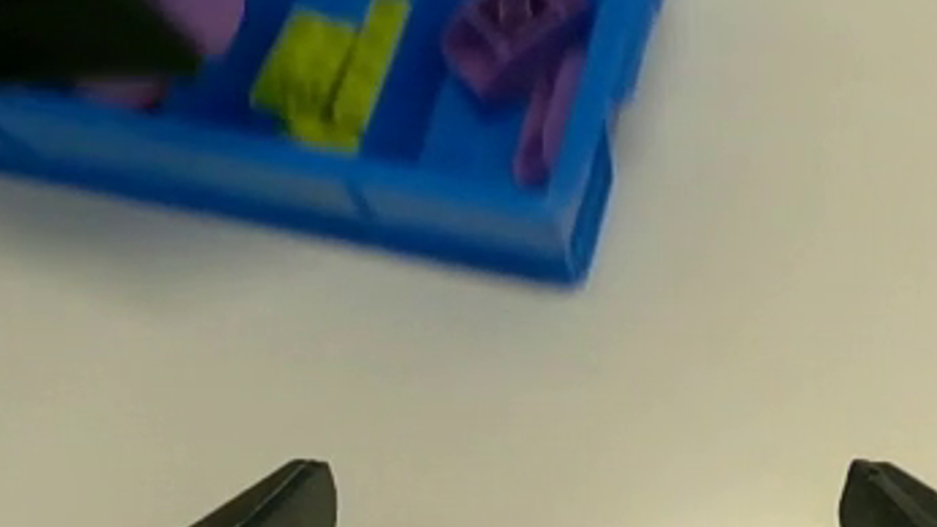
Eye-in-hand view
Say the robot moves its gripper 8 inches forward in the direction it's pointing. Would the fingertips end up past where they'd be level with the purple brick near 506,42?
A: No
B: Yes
A
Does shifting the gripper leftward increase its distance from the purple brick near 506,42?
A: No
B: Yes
A
